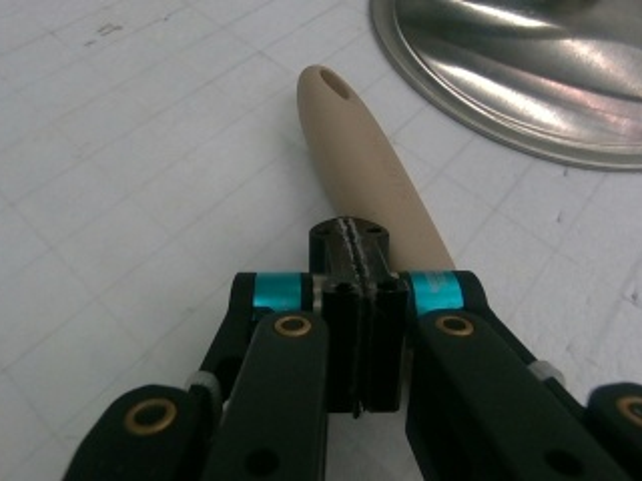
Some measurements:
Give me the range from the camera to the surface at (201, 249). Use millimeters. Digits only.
113
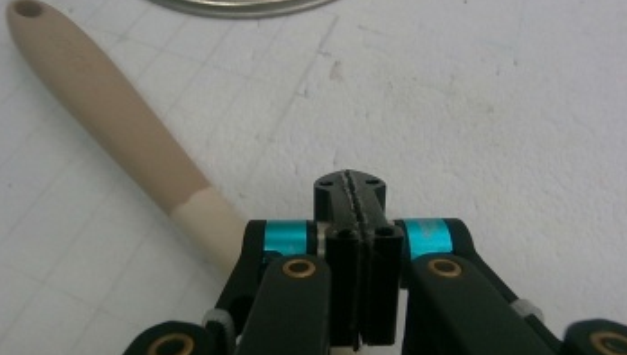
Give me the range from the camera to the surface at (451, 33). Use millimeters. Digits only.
171
